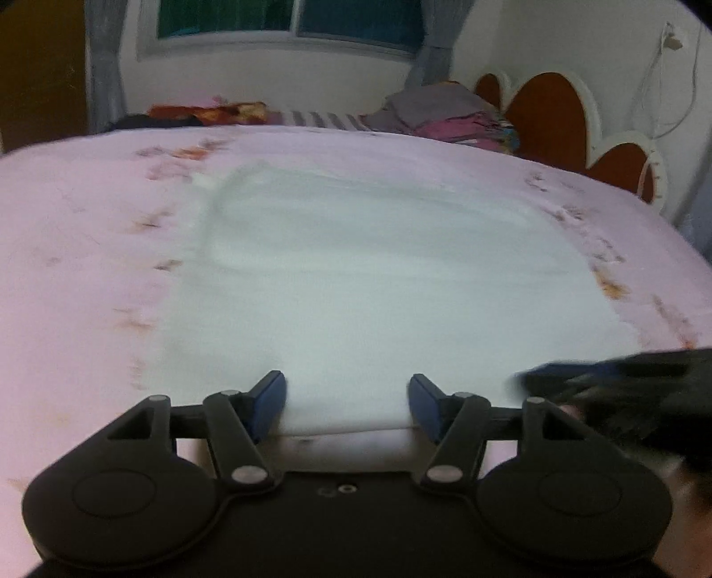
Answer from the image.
- I want the one farther from the camera, the point at x=112, y=167 or the point at x=329, y=65.
= point at x=329, y=65
- The point at x=310, y=169 or the point at x=486, y=103, farther from camera?
= point at x=486, y=103
- Please report how much more distance separates the camera from the point at x=337, y=24 than from the point at x=298, y=325. (in mm) No need to be exact. Digits only.
= 1166
- I want to know how far the point at x=434, y=243 is from the camera. (in mm) No need to be exact. Digits only.
= 254
